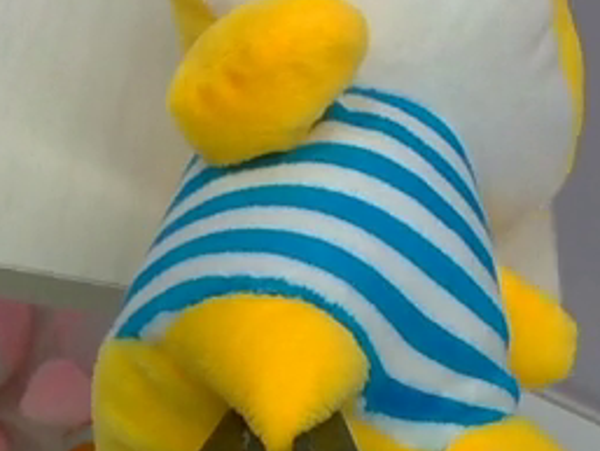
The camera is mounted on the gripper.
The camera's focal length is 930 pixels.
### What is the distance between the camera and the blue-striped shirt seen at (351, 190)? Use cm. A rough figure will do.
15

### From the camera's point of view, is the spot at pixel (505, 377) or the spot at pixel (66, 421) farther away?
spot at pixel (66, 421)

### How far does the spot at pixel (29, 8) lie from the point of view of this shot? Use cm. A rough figure will do.
27

### Is the spot at pixel (358, 431) nearer the camera than the spot at pixel (87, 45), or is it the reverse?
spot at pixel (358, 431)

